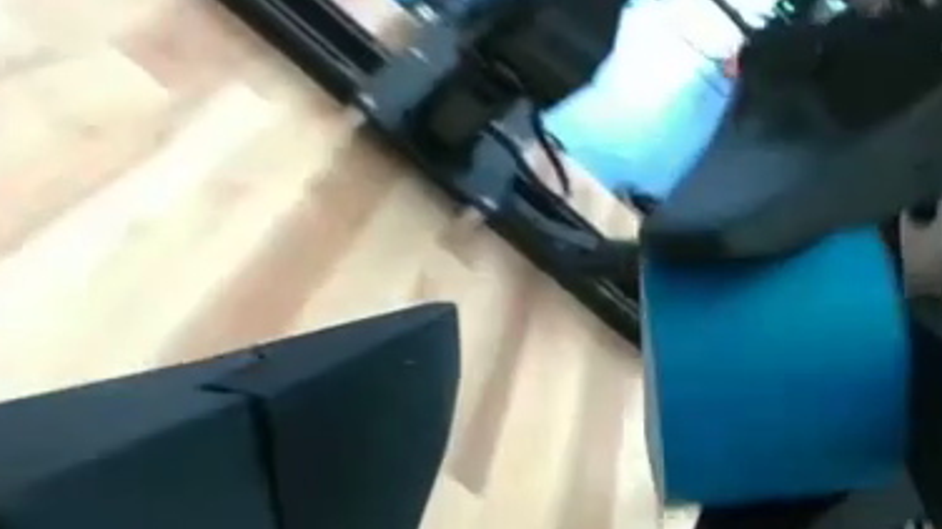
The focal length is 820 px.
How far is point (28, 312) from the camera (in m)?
0.324
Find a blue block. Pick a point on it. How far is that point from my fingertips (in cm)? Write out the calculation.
Where the fingertips would meet: pixel (667, 338), depth ≈ 11.0 cm
Blue block: pixel (775, 337), depth ≈ 10.0 cm
Forward = object depth − fingertip depth = 10.0 − 11.0 = -1.0 cm
Right of the fingertips ≈ 1.3 cm
Down from the fingertips ≈ -0.2 cm
Total distance = √(forward² + right² + down²) = √((-1.0)² + 1.3² + (-0.2)²) = 1.7 cm
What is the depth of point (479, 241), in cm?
58.5
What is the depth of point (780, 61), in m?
0.156
